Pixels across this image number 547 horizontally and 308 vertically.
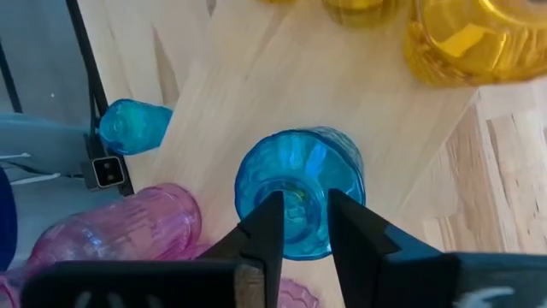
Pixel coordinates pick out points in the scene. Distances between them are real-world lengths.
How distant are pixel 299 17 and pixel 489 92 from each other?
233 millimetres

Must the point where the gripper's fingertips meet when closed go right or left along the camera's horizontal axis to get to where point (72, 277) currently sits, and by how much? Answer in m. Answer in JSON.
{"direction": "left", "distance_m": 0.037}

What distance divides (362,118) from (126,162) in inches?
15.51

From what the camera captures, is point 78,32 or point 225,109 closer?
point 225,109

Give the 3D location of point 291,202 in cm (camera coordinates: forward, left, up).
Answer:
(11.0, -0.5, -1.9)

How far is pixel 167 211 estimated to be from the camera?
212 mm

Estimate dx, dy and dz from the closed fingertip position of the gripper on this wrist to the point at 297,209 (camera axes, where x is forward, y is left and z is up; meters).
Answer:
(0.001, 0.003, -0.003)

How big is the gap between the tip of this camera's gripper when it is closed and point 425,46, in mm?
88

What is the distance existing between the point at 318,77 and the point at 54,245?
0.627 feet

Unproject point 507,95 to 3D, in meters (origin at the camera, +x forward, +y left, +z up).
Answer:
(0.290, -0.241, 0.063)

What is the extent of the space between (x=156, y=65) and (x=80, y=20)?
0.161 metres

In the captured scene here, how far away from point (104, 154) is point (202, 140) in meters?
0.275

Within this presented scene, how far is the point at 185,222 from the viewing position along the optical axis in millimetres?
222

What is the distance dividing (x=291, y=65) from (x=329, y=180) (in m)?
0.121

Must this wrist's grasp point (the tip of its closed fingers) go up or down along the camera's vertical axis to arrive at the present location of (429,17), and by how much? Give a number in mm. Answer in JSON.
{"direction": "up", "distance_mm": 74}

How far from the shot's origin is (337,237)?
0.288 feet

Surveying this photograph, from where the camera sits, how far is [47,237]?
6.12 inches

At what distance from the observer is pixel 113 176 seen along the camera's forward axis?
1.377 ft

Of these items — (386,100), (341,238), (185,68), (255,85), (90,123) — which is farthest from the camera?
(90,123)

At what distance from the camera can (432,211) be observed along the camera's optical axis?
32.4 cm

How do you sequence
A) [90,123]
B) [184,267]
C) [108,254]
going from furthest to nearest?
[90,123] → [108,254] → [184,267]

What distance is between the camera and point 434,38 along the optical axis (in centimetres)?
11.4

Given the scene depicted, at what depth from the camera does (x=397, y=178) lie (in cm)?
19.3

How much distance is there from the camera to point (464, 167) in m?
0.309

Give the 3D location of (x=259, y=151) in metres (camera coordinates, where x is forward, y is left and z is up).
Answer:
(0.120, 0.008, 0.002)

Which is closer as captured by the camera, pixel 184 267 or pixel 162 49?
pixel 184 267
